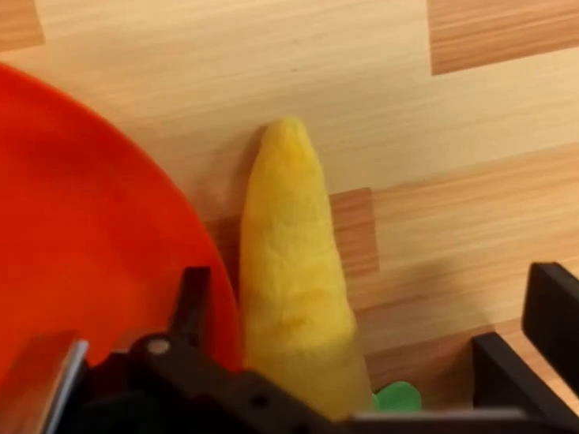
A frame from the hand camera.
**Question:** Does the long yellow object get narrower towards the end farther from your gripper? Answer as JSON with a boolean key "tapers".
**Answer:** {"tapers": true}

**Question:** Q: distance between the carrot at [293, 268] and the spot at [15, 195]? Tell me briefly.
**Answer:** Just about 3.5 inches.

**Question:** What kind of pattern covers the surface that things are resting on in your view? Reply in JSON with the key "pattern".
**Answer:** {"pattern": "wood grain in light and darker strips"}

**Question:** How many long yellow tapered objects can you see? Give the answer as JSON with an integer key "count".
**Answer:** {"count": 1}

